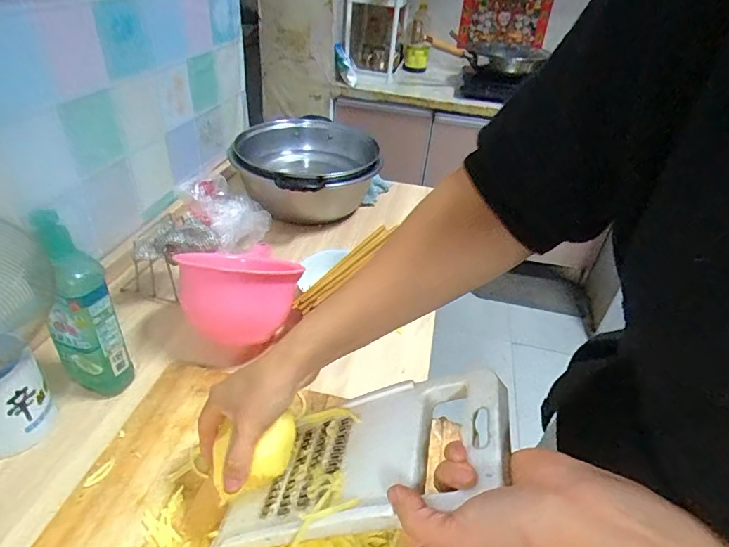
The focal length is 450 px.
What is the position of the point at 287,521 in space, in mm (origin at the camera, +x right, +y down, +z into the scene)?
(-54, 173, 311)

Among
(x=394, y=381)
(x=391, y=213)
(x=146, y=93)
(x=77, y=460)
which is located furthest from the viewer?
(x=391, y=213)

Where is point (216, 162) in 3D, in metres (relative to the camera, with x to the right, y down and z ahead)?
(-0.304, -0.230, 0.919)

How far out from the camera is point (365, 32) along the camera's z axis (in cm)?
185.9

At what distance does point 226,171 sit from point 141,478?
0.659m

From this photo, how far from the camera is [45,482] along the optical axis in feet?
1.421

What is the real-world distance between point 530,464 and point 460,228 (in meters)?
0.153

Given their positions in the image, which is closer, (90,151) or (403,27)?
(90,151)

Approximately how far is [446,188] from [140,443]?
0.385m

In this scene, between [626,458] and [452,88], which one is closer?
[626,458]

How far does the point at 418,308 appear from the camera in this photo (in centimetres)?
33.5

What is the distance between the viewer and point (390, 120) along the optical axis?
165.1 centimetres

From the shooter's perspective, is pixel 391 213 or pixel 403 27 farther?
pixel 403 27

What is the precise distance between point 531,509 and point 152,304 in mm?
569

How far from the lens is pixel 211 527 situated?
38.5 cm

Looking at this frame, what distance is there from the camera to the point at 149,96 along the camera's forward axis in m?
0.703

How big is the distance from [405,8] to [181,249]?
5.304 ft

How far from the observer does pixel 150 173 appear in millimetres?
732

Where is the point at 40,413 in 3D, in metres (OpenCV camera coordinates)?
(-0.321, 0.138, 0.442)

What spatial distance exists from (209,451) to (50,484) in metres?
0.184

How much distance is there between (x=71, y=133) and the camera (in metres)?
0.571

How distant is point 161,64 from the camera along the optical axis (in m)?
0.714

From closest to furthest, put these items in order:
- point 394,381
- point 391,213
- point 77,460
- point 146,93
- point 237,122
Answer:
point 77,460
point 394,381
point 146,93
point 391,213
point 237,122
